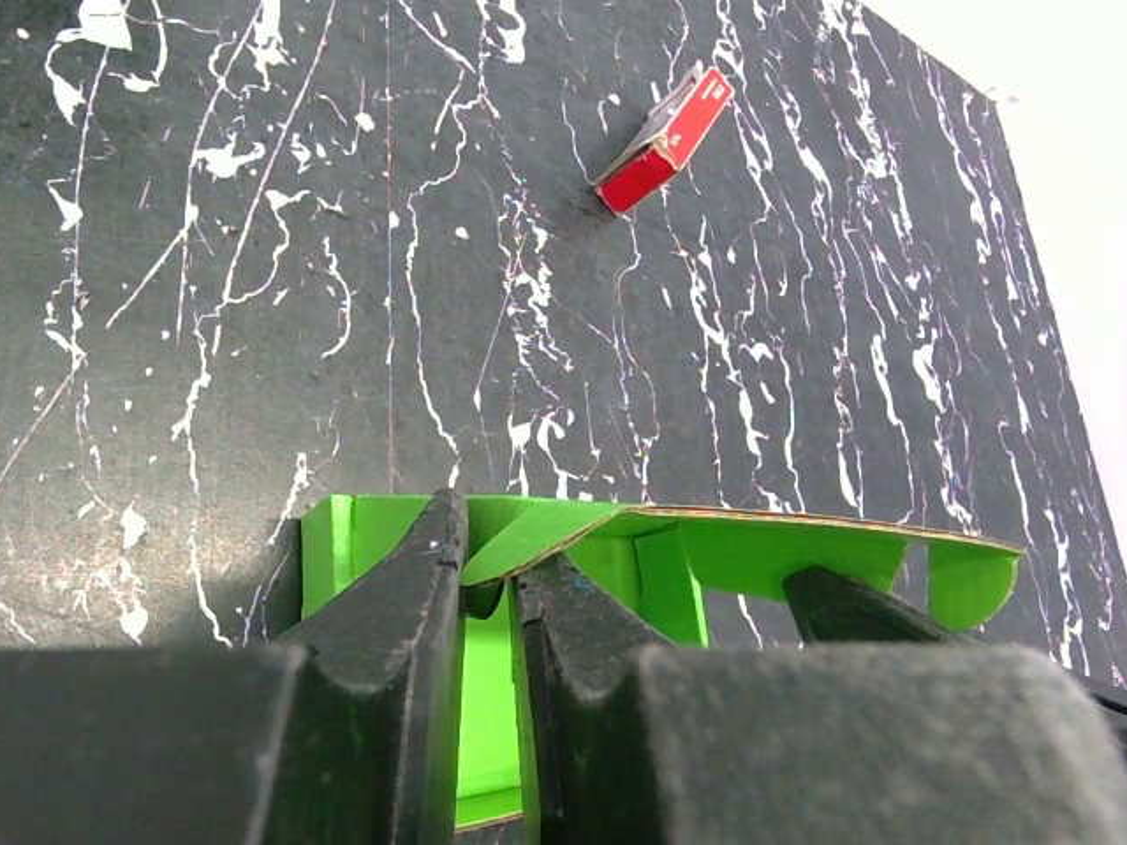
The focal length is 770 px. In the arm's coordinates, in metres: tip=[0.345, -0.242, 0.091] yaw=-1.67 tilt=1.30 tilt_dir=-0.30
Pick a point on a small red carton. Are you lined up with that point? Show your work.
Small red carton: at (680, 118)
Spot straight below the gripper: (324, 573)
Error right in the image ≈ 0.112 m
Error up in the image ≈ 0.183 m
Image right, in the arm's axes = (cos(yaw), sin(yaw)) = (cos(-1.67), sin(-1.67)) = (-0.099, -0.995)
Image up, in the arm's axes = (-sin(yaw), cos(yaw)) = (0.995, -0.099)
Move = error right × image right + error up × image up = 0.112 × (-0.099, -0.995) + 0.183 × (0.995, -0.099) = (0.171, -0.130) m
New position = tip + move = (0.345, -0.242) + (0.171, -0.130) = (0.516, -0.372) m
Length of the move = √(0.171² + (-0.130)²) = 0.215 m
Lined up (within 0.02 m)? 0.215 ≥ 0.02, so no
